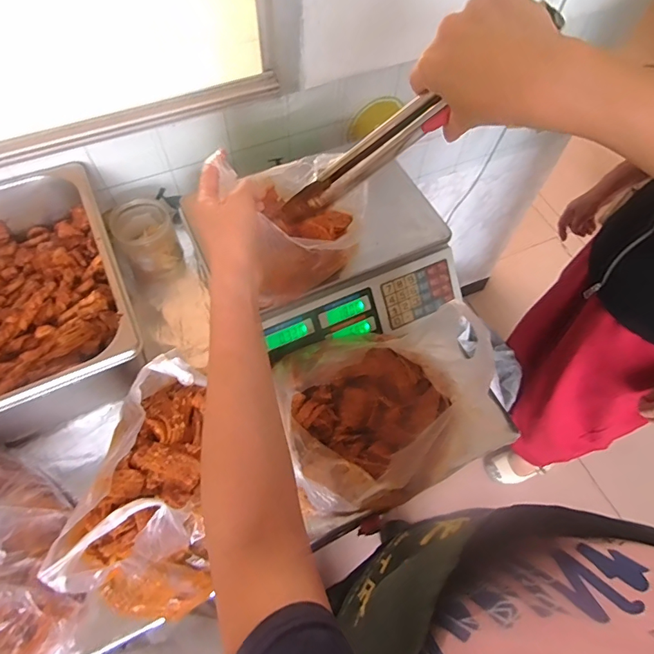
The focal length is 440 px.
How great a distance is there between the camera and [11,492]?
486 millimetres

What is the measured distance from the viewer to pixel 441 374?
55.2 cm

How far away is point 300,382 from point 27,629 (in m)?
0.36

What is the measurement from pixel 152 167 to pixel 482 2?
1.748 ft

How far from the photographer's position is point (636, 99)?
0.27m

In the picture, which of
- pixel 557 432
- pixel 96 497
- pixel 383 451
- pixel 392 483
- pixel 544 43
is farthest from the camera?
pixel 557 432

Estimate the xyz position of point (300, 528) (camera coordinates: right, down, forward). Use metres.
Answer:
(-0.019, 0.143, 0.316)

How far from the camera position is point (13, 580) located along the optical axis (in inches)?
17.34

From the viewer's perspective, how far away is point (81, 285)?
0.56 m

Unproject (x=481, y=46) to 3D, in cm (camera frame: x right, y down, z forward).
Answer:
(10.0, -18.1, 28.7)

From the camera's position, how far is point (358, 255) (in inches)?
23.15

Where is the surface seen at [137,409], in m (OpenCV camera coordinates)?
(-0.191, 0.084, 0.448)

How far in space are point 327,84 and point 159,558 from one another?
2.187 feet

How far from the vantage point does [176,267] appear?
27.71 inches

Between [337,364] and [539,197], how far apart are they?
1.53 m

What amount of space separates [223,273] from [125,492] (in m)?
0.28

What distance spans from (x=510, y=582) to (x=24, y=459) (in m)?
0.58

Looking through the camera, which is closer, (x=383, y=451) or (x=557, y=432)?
(x=383, y=451)

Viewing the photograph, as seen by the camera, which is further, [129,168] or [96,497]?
[129,168]

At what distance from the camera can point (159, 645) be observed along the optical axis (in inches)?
23.37

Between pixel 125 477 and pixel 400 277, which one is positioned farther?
pixel 400 277

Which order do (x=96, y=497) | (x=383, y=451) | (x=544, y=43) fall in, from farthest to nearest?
(x=383, y=451)
(x=96, y=497)
(x=544, y=43)

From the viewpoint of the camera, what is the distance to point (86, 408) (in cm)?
59.5
